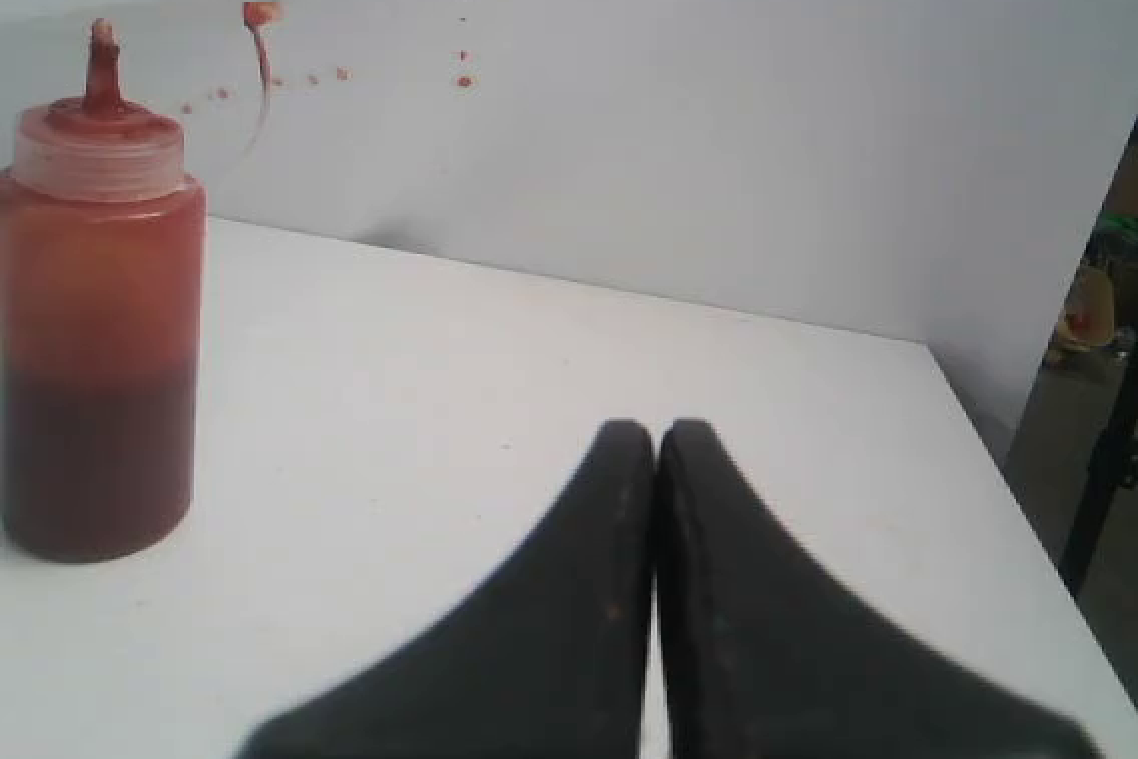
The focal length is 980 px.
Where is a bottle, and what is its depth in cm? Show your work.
Location: (99, 337)
Edges: (103, 21), (103, 559)
Span in pixels = 559 - 21 = 538 px
True span ~ 21.2 cm
Depth = focal length * true span / span in pixels = 980 * 21.2 / 538 = 38.6 cm
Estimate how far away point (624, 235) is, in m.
0.728
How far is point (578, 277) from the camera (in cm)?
74.6
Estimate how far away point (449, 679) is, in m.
0.063
